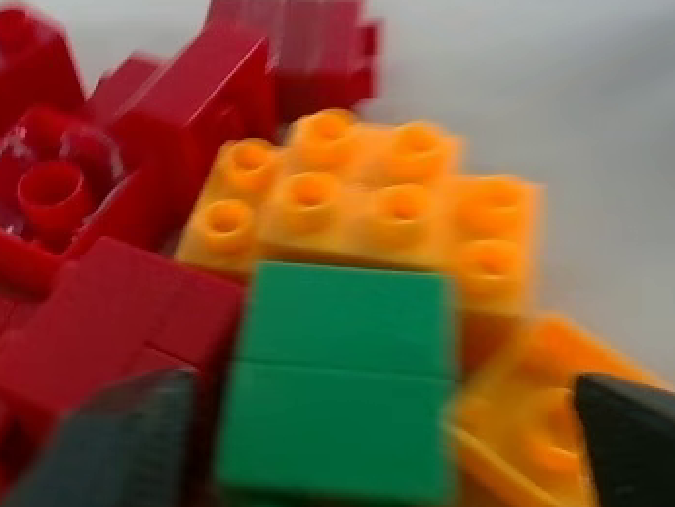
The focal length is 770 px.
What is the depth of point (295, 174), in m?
0.143
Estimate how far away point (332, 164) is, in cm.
14.5
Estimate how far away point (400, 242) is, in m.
0.133
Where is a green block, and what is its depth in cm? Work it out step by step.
Position in the image: (315, 314)
Opposite edges: (247, 311), (453, 327)
Size in the image = sqrt((453 - 247)^2 + (327 - 311)^2) = 207 px
Actual size ≈ 3.3 cm
Distance from the camera = focal length * actual size / size in the image = 770 * 3.3 / 207 = 12.3 cm
